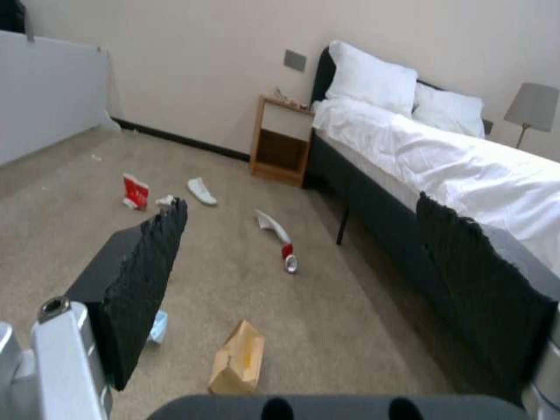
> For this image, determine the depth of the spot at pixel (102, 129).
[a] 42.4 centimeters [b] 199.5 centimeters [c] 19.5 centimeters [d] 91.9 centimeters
b
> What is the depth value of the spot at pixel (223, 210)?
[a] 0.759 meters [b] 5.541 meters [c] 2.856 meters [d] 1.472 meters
d
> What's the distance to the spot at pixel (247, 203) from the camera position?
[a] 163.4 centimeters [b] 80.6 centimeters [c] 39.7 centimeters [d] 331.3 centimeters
a
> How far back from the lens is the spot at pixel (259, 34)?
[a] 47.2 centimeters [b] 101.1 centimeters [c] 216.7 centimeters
c
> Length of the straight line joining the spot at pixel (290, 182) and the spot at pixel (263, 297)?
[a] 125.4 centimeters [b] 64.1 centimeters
a
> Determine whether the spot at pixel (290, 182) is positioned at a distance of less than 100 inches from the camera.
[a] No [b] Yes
b
